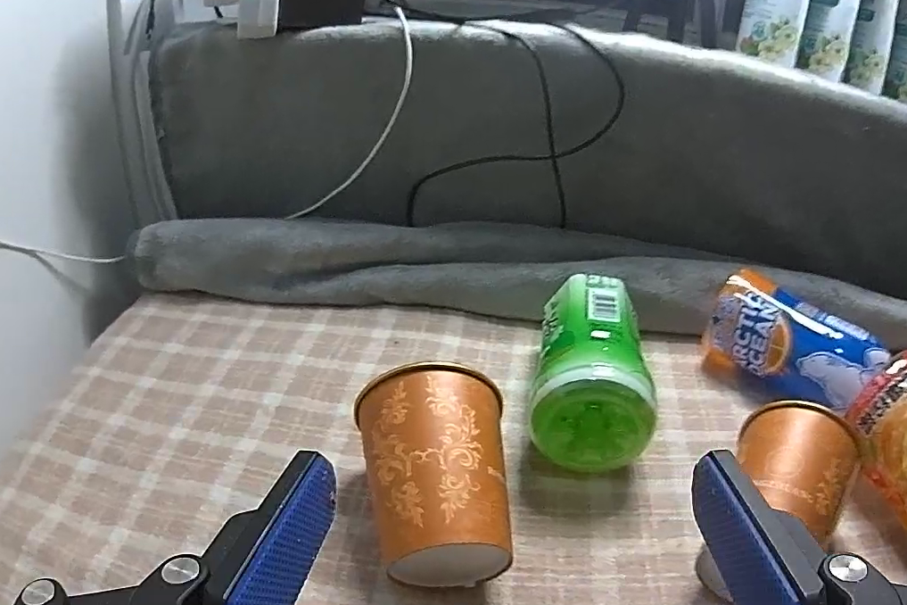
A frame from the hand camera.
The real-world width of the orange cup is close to 2.3 inches.
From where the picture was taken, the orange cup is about 8.1 inches away.
